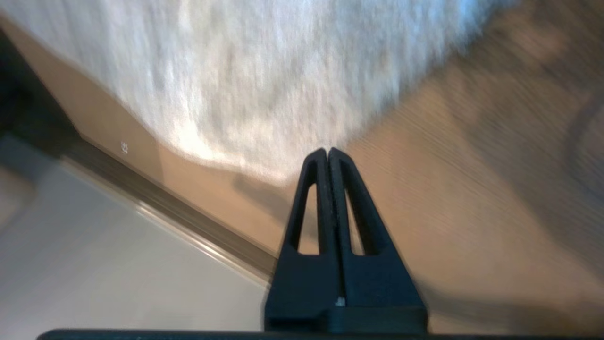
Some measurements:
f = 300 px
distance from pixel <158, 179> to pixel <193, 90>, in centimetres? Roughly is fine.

48

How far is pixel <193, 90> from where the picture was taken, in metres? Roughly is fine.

0.26

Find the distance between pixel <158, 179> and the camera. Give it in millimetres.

674

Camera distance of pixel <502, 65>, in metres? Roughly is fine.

0.14

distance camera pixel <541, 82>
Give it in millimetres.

135

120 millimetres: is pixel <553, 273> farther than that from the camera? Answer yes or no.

Yes.

